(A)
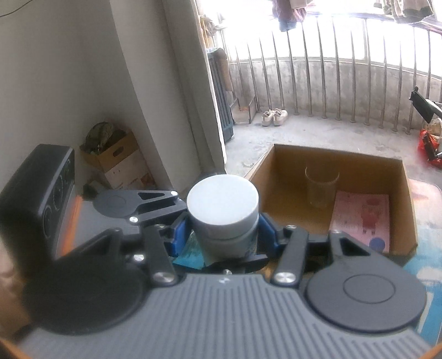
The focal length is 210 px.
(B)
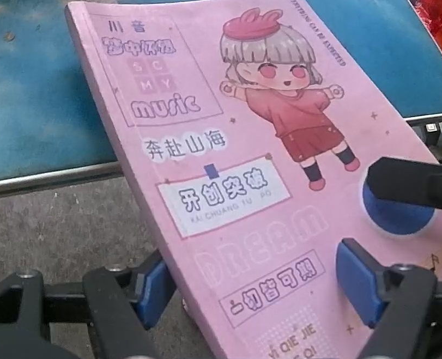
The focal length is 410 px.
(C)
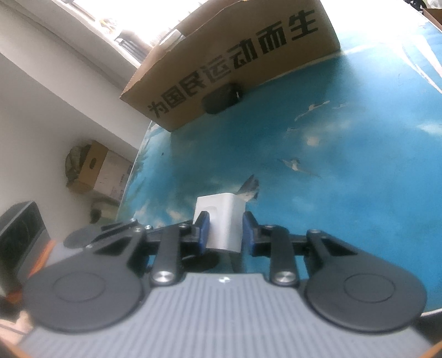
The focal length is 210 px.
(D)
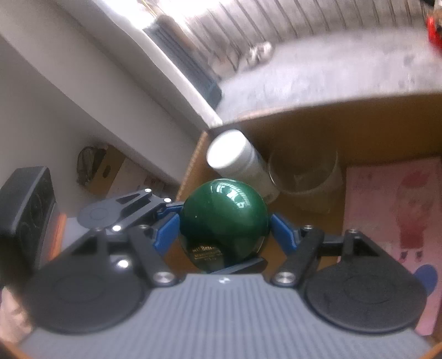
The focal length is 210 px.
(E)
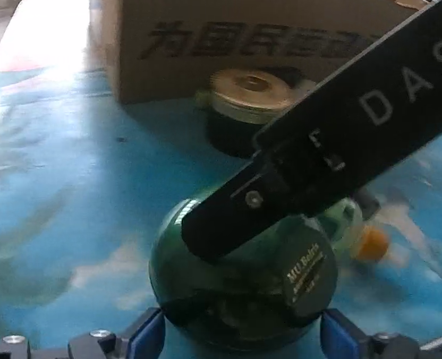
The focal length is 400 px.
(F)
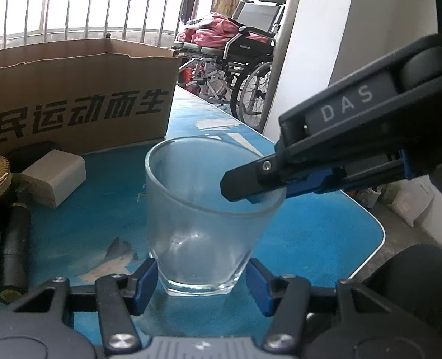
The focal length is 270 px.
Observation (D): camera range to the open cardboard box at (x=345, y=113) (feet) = 0.5
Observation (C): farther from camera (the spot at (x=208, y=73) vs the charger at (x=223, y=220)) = spot at (x=208, y=73)
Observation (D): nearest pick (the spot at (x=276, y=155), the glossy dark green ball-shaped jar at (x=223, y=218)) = glossy dark green ball-shaped jar at (x=223, y=218)
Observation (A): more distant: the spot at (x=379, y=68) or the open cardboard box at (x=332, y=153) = spot at (x=379, y=68)
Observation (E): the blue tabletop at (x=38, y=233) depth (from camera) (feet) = 0.7
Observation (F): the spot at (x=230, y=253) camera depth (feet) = 0.4
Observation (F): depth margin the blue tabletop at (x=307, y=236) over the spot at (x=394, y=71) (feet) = 0.6
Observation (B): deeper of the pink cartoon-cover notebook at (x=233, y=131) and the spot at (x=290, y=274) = pink cartoon-cover notebook at (x=233, y=131)
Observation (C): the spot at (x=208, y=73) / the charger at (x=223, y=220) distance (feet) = 0.6
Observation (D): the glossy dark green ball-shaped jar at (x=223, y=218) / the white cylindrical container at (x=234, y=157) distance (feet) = 0.3
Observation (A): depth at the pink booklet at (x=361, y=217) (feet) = 1.2
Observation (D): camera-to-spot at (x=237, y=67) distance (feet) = 5.7
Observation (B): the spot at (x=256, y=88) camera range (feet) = 0.6
